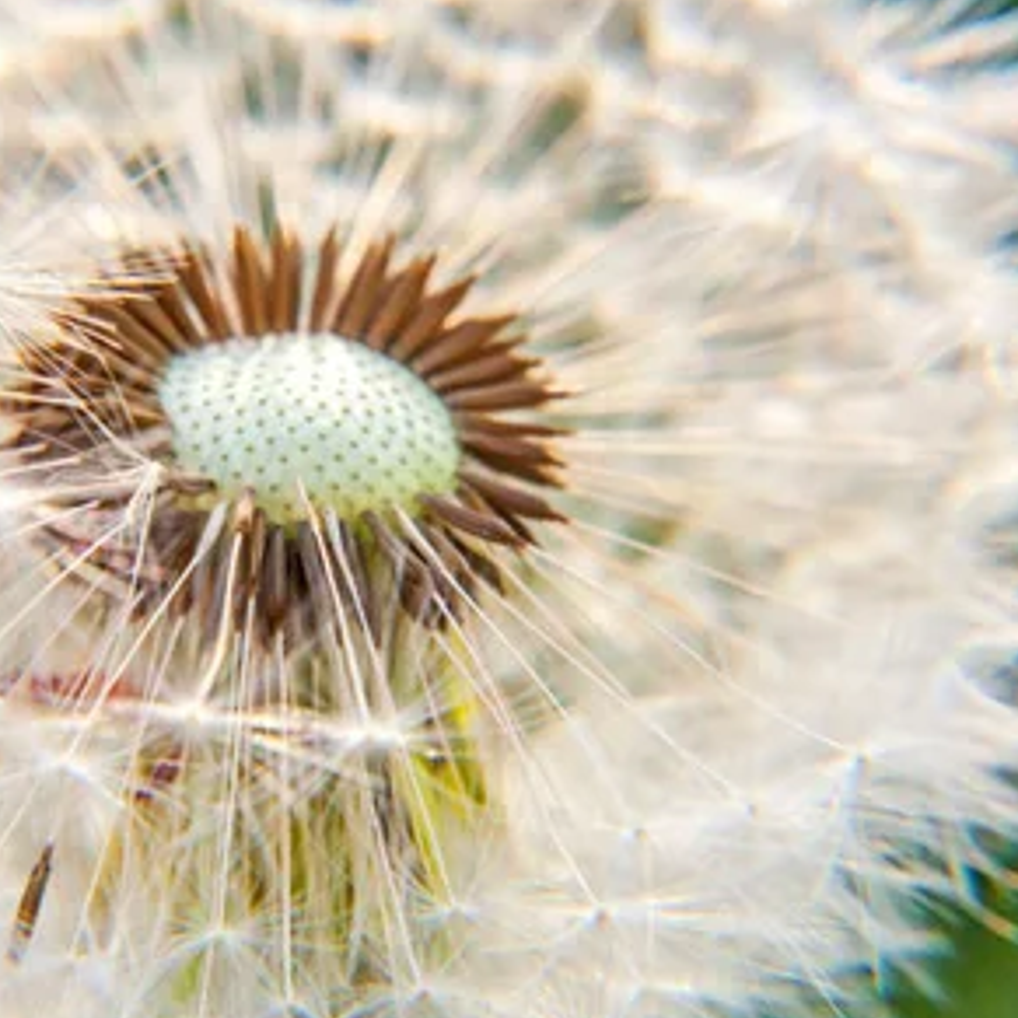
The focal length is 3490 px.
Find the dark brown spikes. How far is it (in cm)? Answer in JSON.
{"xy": [225, 529], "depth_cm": 8.5}
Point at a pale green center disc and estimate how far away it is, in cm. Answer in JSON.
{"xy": [309, 425], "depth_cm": 8.6}
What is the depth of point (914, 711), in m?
0.087
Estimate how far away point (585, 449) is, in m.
0.092
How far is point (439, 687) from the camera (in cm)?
8.5
